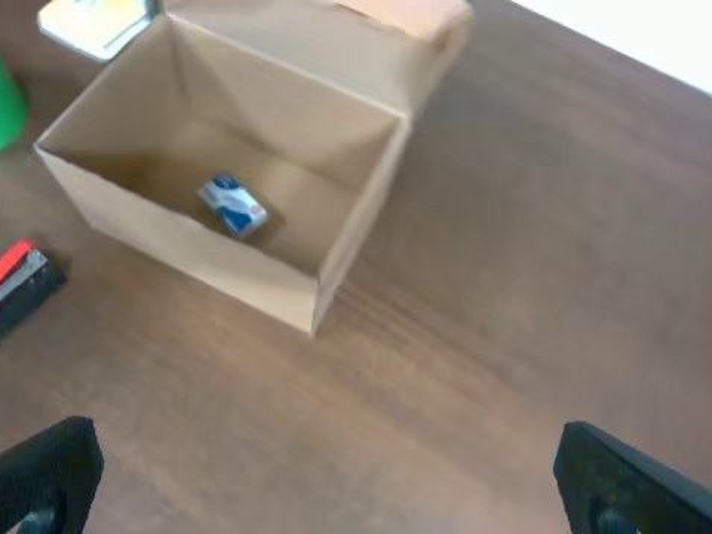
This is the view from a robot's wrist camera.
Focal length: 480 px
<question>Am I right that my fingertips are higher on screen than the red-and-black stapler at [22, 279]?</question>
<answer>no</answer>
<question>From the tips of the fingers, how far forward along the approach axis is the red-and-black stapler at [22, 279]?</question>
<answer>around 22.8cm</answer>
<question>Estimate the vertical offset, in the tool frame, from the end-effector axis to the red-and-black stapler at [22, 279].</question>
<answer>down 7.7cm</answer>
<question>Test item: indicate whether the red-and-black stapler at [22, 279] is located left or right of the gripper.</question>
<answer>left</answer>
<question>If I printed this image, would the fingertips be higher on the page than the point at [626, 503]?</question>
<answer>yes</answer>
